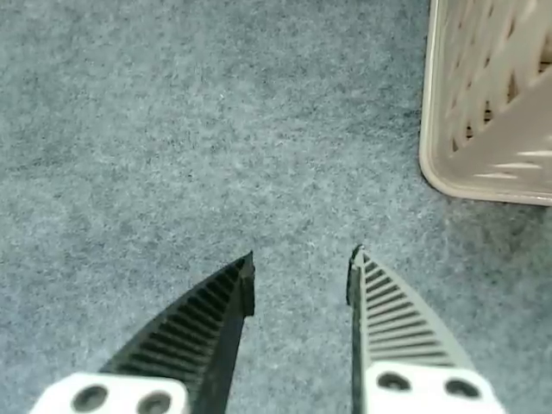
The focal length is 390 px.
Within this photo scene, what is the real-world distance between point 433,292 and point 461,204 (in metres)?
0.042

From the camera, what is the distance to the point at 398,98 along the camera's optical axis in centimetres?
18.6

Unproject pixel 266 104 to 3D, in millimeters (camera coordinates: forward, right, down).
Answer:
(193, -4, -50)

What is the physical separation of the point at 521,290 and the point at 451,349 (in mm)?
110

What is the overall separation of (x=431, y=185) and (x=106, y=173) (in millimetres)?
158

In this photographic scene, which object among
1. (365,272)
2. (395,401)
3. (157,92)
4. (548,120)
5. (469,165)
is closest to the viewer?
(395,401)

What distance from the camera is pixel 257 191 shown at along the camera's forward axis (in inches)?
7.36

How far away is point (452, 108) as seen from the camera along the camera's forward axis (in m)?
0.148

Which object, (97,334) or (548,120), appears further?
(97,334)

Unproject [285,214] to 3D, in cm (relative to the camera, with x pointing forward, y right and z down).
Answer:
(18.4, 0.5, 0.4)

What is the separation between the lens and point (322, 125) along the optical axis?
7.41 inches

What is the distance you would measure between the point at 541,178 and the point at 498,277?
0.049 metres

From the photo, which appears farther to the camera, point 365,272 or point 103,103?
point 103,103

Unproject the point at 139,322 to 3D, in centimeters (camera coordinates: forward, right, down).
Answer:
(18.5, -6.4, 5.5)

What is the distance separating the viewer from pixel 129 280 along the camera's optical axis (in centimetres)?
18.8

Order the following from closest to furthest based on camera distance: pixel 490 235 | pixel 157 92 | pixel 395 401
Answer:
pixel 395 401
pixel 490 235
pixel 157 92

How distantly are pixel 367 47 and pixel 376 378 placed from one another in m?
0.165

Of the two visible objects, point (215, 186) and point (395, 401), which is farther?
point (215, 186)

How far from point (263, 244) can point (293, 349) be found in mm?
49

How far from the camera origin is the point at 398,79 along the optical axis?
187mm

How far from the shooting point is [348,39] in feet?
0.633

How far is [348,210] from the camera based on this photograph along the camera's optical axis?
0.594 ft

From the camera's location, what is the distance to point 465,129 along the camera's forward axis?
13.2cm
